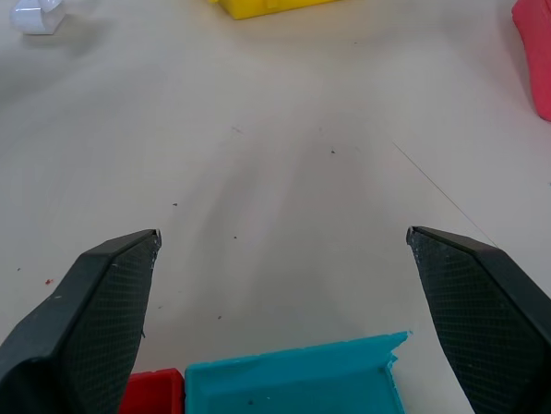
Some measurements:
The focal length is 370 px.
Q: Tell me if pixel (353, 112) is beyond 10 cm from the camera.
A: yes
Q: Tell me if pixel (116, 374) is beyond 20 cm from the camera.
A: no
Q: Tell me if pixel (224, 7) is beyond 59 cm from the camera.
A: no
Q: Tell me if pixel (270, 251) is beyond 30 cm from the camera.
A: no
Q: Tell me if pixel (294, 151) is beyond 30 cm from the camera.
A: no
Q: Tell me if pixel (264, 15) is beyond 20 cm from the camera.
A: yes
